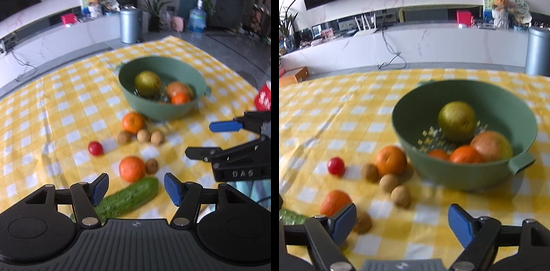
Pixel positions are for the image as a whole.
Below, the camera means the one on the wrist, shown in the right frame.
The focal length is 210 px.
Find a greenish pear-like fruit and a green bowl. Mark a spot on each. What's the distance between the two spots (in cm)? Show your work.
Greenish pear-like fruit: pixel (457, 122), depth ~ 29.1 cm
Green bowl: pixel (457, 175), depth ~ 21.7 cm
Gap in the image plane ~ 7.3 cm
Depth gap = 29.1 - 21.7 = 7.4 cm
Total distance = sqrt(gap in the image plane**2 + depth gap**2) = sqrt(7.3**2 + 7.4**2) = 10.4 cm
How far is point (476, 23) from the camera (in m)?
1.432
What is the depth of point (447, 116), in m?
0.299
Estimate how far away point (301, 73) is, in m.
1.811
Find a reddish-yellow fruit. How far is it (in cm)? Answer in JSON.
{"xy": [491, 146], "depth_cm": 24.1}
